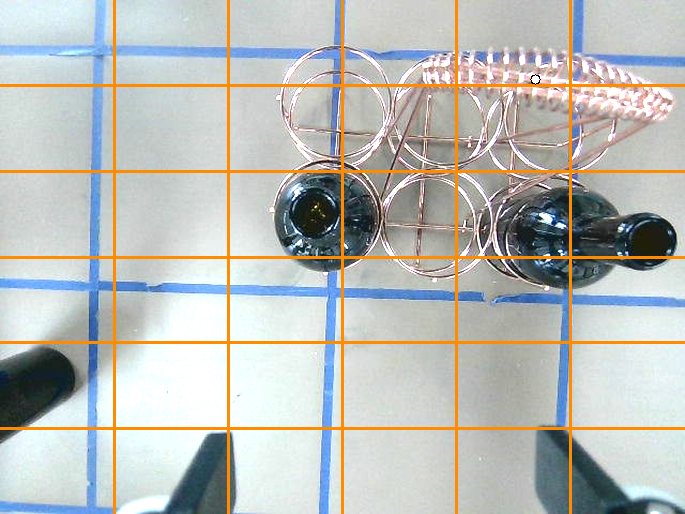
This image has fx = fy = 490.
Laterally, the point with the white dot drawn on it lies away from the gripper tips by 55 mm right.
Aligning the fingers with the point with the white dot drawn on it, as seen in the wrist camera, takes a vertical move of 119 mm up.
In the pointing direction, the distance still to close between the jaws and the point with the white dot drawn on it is 24 mm.
